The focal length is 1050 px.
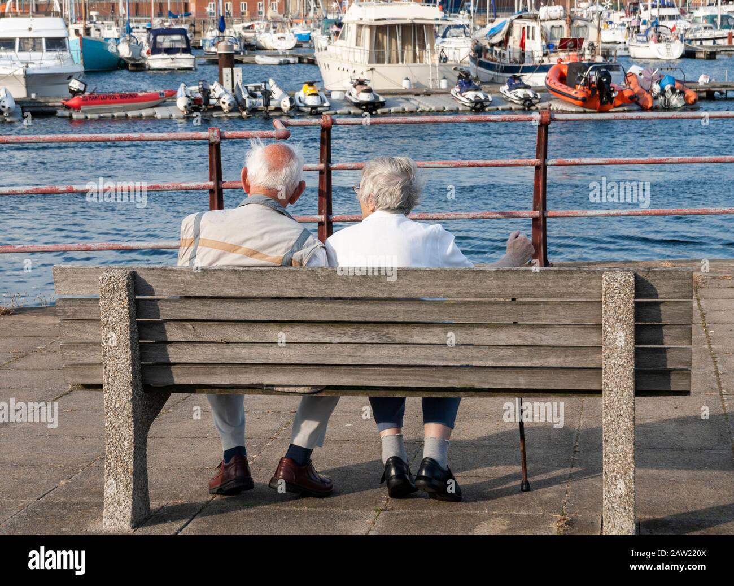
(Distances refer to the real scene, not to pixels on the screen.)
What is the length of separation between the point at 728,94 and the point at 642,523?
50394 mm

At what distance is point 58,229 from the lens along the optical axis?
1970 centimetres

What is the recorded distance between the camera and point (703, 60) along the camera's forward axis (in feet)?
257

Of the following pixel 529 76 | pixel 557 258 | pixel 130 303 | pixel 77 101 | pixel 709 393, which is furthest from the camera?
pixel 529 76

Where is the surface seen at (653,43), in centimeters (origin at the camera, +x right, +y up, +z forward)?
(2102, 1827, 7681)

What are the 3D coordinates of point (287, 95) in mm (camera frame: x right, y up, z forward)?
(-3290, 8115, 43125)

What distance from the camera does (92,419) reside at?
5.13 meters

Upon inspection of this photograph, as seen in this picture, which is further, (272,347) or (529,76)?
(529,76)

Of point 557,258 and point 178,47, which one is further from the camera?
point 178,47

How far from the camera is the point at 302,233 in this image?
3896mm

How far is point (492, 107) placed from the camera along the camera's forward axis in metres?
44.7

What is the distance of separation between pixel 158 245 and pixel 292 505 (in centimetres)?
394

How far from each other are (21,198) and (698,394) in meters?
21.8

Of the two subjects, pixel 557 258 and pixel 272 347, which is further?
pixel 557 258

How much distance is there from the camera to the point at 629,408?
3393mm

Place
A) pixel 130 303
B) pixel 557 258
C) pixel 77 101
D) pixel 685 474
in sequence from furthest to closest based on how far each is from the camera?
pixel 77 101, pixel 557 258, pixel 685 474, pixel 130 303

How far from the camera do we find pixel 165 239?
1764cm

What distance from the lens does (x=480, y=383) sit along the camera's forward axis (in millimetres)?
3467

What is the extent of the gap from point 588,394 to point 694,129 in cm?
3849

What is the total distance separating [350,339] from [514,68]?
5267cm

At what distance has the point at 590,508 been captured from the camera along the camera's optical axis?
12.6 ft

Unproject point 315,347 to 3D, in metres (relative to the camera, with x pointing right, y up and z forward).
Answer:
(-0.17, -0.18, 3.48)

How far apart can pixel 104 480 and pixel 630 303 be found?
201 centimetres
